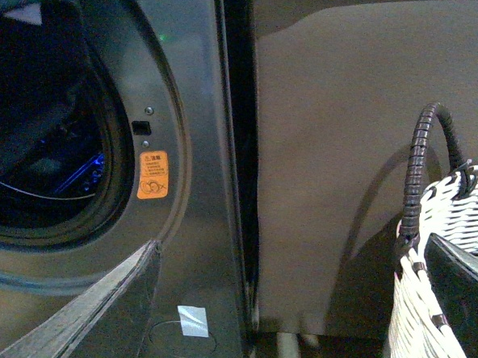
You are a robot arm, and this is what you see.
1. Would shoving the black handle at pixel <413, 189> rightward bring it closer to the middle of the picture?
No.
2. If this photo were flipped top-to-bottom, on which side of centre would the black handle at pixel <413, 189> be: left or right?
Right.
